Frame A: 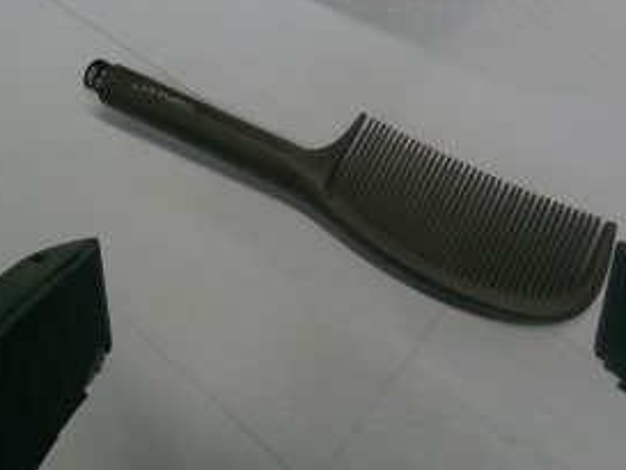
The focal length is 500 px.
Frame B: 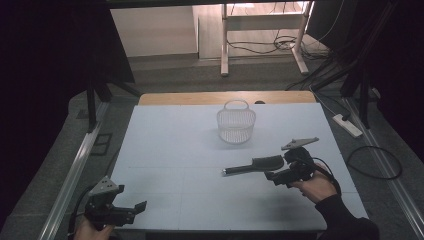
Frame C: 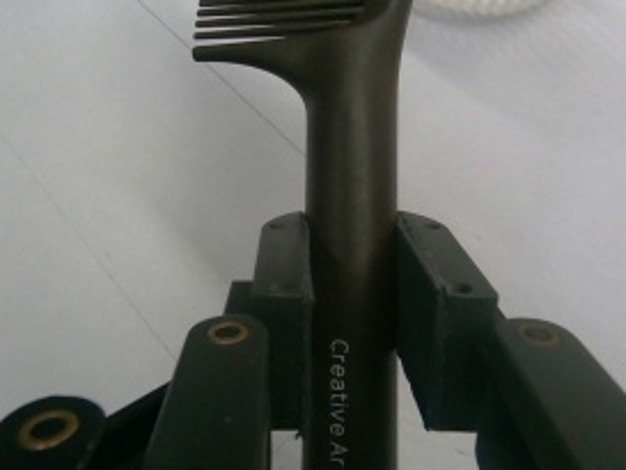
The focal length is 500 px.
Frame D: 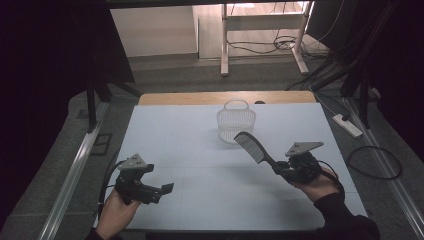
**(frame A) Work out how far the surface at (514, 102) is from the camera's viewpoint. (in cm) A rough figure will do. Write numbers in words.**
Twenty-one centimetres

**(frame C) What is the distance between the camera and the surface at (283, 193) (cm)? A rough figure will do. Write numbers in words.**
Twenty-one centimetres

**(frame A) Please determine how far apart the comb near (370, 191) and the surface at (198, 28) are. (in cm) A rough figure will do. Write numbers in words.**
Twelve centimetres

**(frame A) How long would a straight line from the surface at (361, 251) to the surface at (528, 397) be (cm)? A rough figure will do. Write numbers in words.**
Eight centimetres

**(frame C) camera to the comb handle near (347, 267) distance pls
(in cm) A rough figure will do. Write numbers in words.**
Nine centimetres

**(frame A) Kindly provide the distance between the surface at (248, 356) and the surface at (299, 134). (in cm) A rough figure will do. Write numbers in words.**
Nine centimetres

